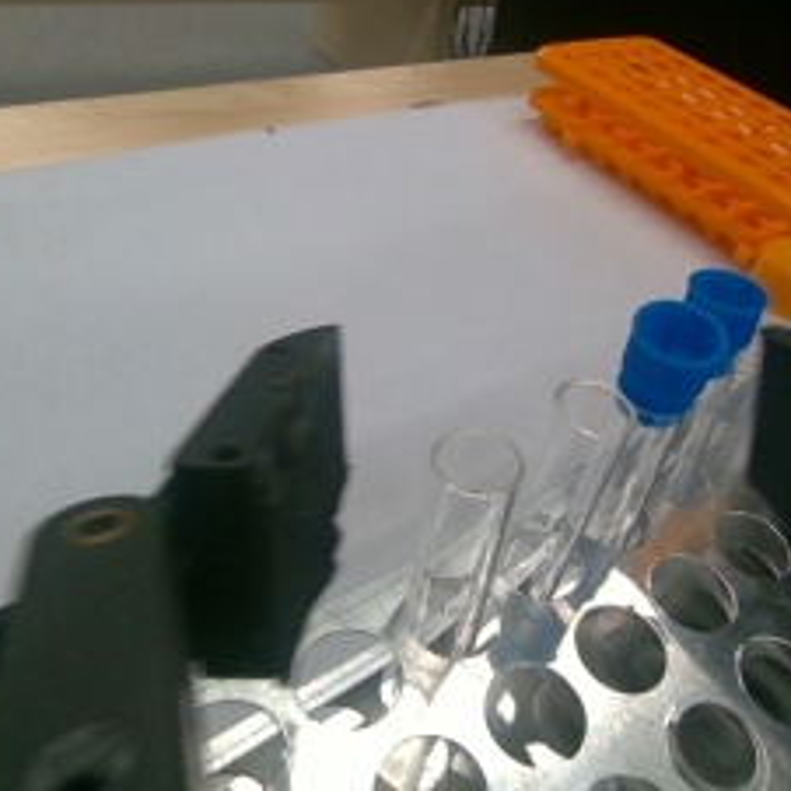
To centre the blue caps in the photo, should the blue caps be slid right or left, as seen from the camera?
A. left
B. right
A
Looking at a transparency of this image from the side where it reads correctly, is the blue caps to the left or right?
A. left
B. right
B
